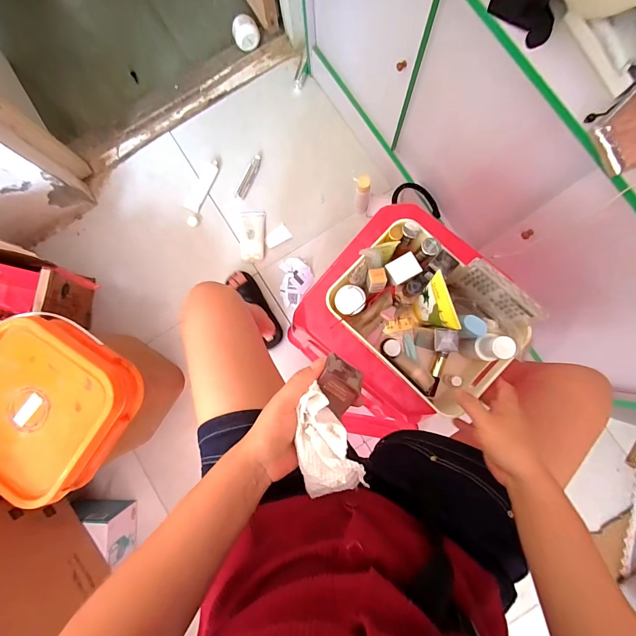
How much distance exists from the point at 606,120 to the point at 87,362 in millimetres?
913

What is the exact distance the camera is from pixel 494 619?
336 mm

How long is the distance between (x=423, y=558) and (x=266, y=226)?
941 millimetres

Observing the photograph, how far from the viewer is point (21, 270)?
832 millimetres

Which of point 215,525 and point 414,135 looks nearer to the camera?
point 215,525

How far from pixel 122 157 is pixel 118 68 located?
43.4 centimetres

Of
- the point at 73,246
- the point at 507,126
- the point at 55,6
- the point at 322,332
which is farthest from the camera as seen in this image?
the point at 55,6

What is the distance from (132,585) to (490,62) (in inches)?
39.97

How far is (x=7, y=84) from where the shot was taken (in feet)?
3.896

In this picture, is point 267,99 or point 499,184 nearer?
point 499,184

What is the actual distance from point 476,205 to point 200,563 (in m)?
0.971

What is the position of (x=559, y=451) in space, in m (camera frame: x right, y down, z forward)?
(0.354, 0.195, 0.494)

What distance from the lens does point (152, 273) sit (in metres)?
1.036

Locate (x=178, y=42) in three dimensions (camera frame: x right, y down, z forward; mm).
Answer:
(-539, -1062, 1302)

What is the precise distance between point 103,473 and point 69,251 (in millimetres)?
680

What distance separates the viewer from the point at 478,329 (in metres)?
0.437

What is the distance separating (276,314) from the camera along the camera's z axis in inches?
39.09

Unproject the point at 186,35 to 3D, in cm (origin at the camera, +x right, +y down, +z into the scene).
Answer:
(-50.5, -108.5, 129.8)

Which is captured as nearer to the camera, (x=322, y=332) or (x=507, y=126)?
(x=322, y=332)

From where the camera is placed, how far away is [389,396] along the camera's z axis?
1.766 ft

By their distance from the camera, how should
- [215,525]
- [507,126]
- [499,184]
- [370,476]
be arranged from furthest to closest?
[499,184]
[507,126]
[370,476]
[215,525]

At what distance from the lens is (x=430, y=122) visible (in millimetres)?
870

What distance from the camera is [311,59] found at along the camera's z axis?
1.059m
